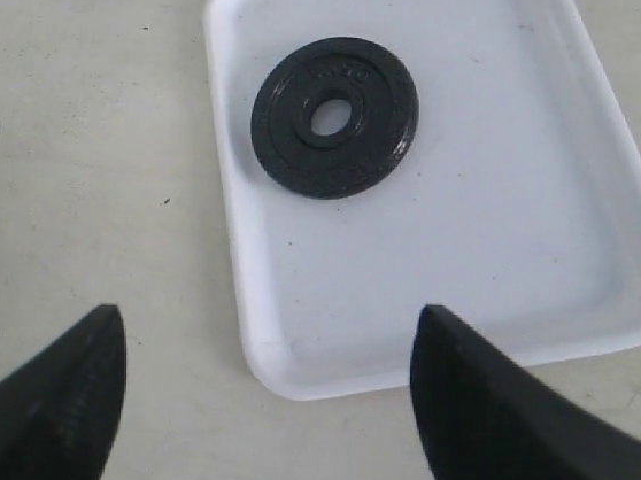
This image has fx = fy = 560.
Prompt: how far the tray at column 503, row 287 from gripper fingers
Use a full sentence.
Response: Distance from the claw tips to the tray is estimated at 17.7cm.

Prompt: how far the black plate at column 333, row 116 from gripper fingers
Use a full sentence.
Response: Distance from the claw tips to the black plate is estimated at 21.5cm.

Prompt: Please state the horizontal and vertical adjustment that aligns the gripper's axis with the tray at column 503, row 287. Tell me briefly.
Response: Shift 10.8cm right and 5.9cm down.

